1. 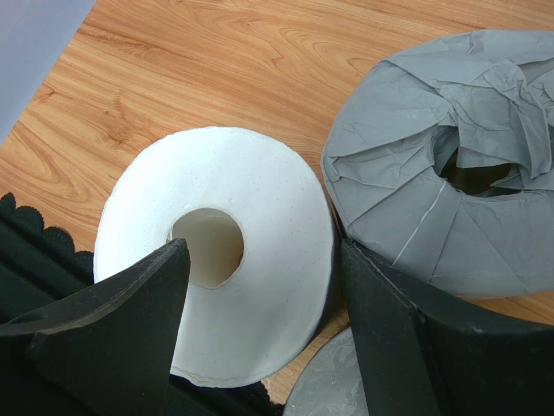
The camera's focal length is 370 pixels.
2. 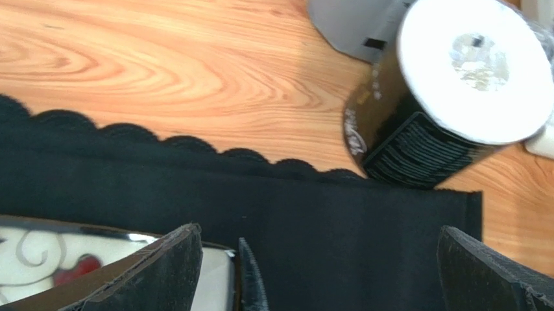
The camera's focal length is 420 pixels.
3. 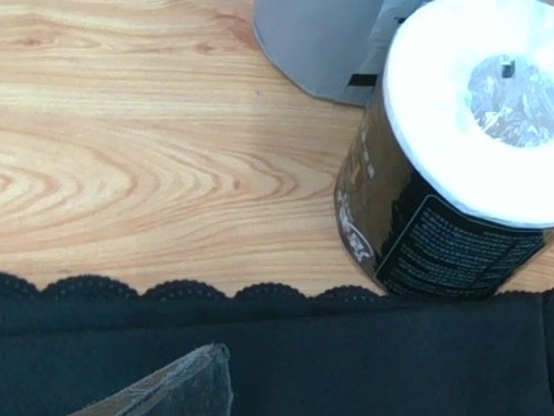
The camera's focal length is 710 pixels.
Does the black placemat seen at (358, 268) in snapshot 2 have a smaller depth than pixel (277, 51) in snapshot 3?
Yep.
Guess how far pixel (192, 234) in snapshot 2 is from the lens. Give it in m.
0.140 meters.
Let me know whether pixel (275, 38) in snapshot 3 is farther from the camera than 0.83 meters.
Nope.
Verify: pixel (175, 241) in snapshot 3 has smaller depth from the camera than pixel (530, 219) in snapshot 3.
Nope.
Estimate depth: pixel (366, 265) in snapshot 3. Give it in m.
0.317 meters.
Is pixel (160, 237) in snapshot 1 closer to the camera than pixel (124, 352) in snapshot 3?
Yep.
